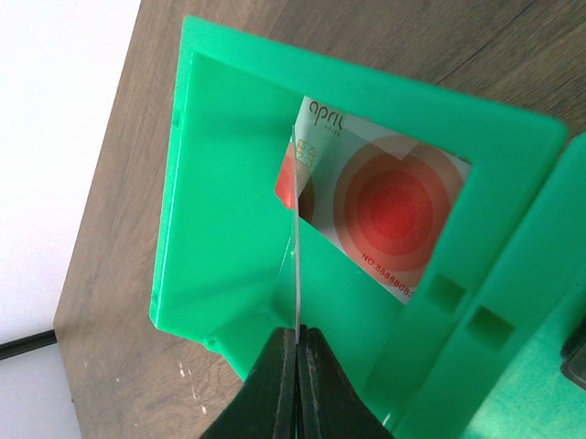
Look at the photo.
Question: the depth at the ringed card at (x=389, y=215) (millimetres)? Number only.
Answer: 130

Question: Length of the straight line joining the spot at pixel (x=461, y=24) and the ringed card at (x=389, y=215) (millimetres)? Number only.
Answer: 77

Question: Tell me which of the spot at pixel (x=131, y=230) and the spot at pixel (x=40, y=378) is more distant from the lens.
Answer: spot at pixel (x=40, y=378)

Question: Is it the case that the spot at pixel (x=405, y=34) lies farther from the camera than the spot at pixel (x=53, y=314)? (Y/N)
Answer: N

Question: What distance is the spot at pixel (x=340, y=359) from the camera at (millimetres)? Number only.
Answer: 196

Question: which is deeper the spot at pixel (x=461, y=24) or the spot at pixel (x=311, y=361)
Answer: spot at pixel (x=461, y=24)

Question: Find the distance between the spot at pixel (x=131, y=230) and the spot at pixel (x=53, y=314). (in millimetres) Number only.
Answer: 583

